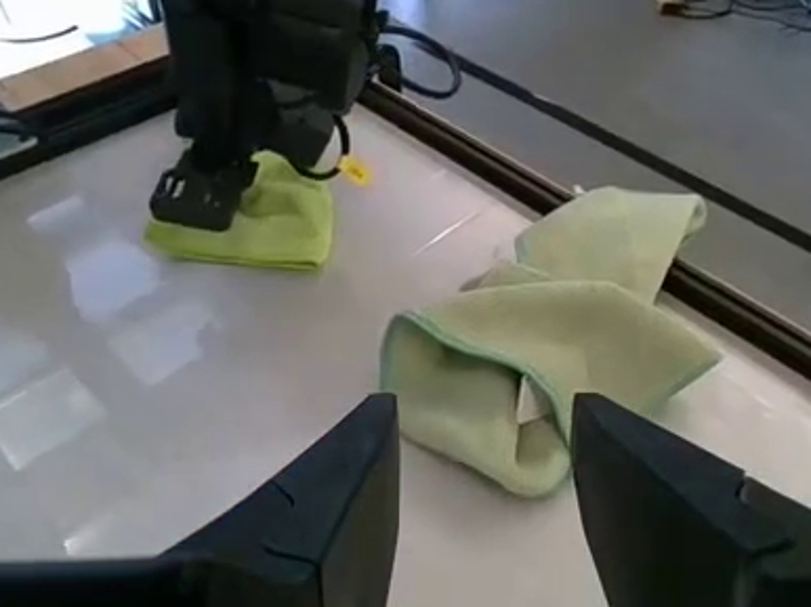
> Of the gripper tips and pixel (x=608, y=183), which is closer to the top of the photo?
Pixel (x=608, y=183) is nearer the top of the photo than the gripper tips.
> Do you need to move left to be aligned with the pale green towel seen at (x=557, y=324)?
No
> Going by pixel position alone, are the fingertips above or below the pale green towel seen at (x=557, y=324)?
The fingertips appear below the pale green towel seen at (x=557, y=324) in the 2D image.
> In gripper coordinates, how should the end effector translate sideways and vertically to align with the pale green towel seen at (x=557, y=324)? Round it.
Go 3 inches right and 4 inches down.
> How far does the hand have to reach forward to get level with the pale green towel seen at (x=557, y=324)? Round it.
13 inches in the pointing direction.
